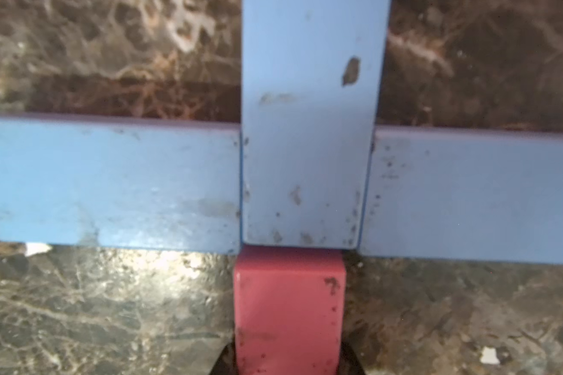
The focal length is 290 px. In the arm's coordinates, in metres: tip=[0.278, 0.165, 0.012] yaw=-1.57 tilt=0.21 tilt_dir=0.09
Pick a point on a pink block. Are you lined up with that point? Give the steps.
Pink block: pixel (287, 305)
Going straight down, the gripper lands at: (284, 356)
Error right in the image ≈ 0.001 m
Error up in the image ≈ 0.029 m
Image right, in the arm's axes = (cos(yaw), sin(yaw)) = (cos(-1.57), sin(-1.57)) = (0.001, -1.000)
Image up, in the arm's axes = (-sin(yaw), cos(yaw)) = (1.000, 0.001)
Move = error right · image right + error up · image up = 0.001 · (0.001, -1.000) + 0.029 · (1.000, 0.001) = (0.029, -0.001) m
Goal = tip + move = (0.278, 0.165) + (0.029, -0.001) = (0.307, 0.164) m
Distance to move = √(0.029² + (-0.001)²) = 0.029 m
Lined up (within 0.02 m)? 0.029 ≥ 0.02, so no
